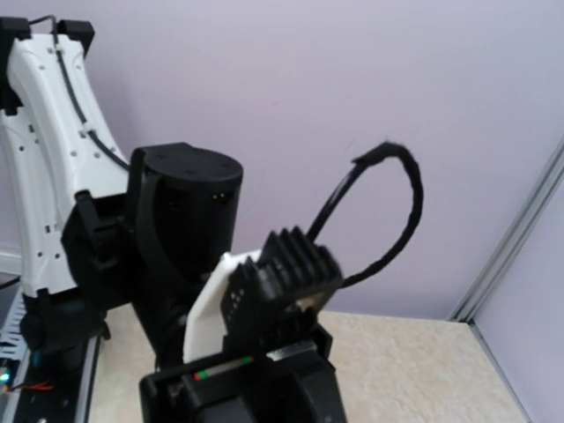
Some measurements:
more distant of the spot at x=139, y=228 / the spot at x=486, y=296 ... The spot at x=486, y=296.
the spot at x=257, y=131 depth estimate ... 25.1 in.
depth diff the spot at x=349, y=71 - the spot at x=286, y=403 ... 16.2 in.
